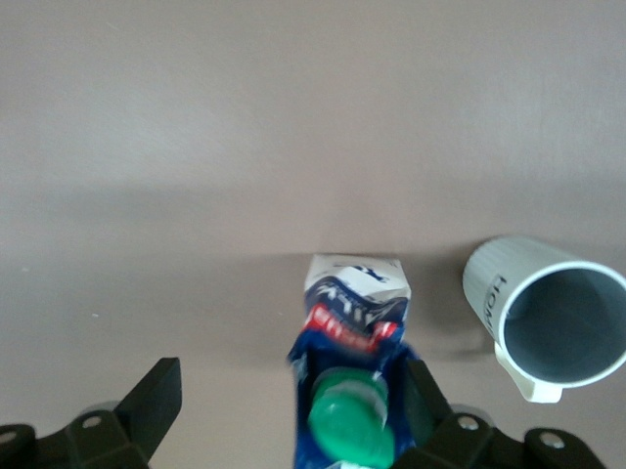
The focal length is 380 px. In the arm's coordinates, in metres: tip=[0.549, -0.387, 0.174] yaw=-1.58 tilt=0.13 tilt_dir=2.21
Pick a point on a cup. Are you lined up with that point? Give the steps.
Cup: at (551, 307)
Spot straight below the gripper: (295, 371)
Offset right in the picture ≈ 0.183 m
Offset up in the picture ≈ -0.020 m, after correcting for the viewing angle (in raw pixels, the point is above the landing spot)
Picture right, in the arm's axes = (cos(yaw), sin(yaw)) = (cos(-1.58), sin(-1.58)) = (-0.009, -1.000)
Picture up, in the arm's axes = (-sin(yaw), cos(yaw)) = (1.000, -0.009)
Move = offset right × picture right + offset up × picture up = 0.183 × (-0.009, -1.000) + (-0.020) × (1.000, -0.009) = (-0.022, -0.183) m
Goal = tip + move = (0.549, -0.387) + (-0.022, -0.183) = (0.527, -0.570) m
Distance to move = √((-0.022)² + (-0.183)²) = 0.184 m
Lined up (within 0.02 m)? 0.184 ≥ 0.02, so no
